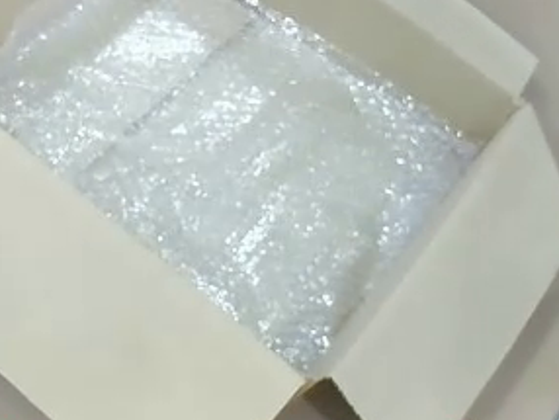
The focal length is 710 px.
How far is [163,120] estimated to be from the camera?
533 mm

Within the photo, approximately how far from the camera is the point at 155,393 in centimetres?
40.0

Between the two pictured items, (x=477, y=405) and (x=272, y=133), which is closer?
(x=477, y=405)

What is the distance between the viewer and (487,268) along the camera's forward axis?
454 mm

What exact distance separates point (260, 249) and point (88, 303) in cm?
14.2

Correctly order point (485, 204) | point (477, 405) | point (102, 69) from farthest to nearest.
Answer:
1. point (102, 69)
2. point (477, 405)
3. point (485, 204)

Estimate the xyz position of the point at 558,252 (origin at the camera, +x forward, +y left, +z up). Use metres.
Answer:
(0.508, -0.211, -0.030)

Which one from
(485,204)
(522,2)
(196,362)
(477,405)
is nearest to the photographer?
(196,362)

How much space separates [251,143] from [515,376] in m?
0.267

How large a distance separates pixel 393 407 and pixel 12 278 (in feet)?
0.808

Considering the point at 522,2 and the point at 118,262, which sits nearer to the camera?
the point at 118,262

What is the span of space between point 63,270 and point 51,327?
3.7cm

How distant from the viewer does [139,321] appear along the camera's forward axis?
1.312 feet

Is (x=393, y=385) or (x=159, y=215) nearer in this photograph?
(x=393, y=385)

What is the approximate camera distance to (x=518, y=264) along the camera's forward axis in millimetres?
477

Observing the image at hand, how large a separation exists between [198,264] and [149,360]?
104 mm

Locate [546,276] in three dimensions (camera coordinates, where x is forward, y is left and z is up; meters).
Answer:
(0.501, -0.199, -0.047)

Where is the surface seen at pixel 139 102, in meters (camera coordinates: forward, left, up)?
(0.535, 0.106, 0.084)

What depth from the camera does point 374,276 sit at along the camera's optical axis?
0.510 metres

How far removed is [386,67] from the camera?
1.800 ft

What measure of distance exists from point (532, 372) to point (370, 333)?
197 millimetres

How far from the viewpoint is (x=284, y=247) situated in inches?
19.99

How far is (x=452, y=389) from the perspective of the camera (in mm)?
441
